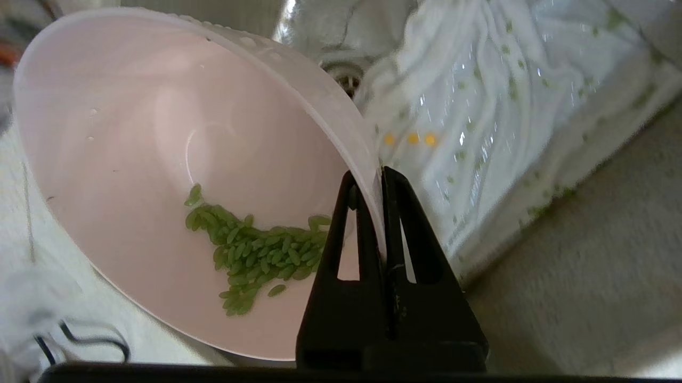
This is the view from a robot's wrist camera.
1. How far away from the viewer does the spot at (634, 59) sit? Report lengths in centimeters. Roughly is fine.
Its depth is about 29 centimetres.
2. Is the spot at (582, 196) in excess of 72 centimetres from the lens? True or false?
False.
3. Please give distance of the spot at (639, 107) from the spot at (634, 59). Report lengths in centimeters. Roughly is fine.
Just about 4 centimetres.
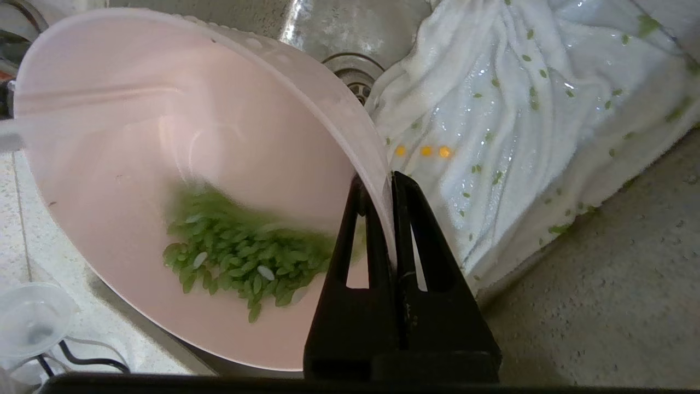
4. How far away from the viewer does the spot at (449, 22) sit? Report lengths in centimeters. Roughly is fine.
Its depth is about 31 centimetres.
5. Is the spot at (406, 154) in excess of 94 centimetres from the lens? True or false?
False.
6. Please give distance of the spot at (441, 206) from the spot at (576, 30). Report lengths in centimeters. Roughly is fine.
Just about 20 centimetres.
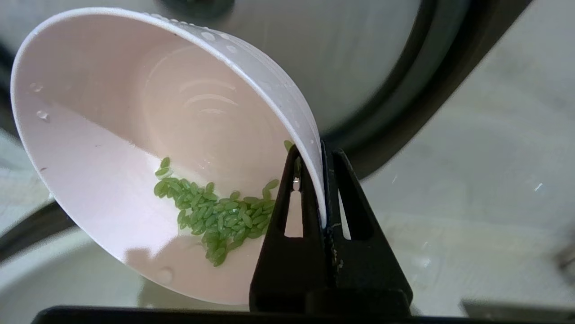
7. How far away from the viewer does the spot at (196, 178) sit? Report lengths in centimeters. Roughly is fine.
Its depth is about 19 centimetres.
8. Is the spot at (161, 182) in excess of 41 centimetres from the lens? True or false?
False.
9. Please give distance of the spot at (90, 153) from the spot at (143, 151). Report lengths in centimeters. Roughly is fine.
Just about 3 centimetres.
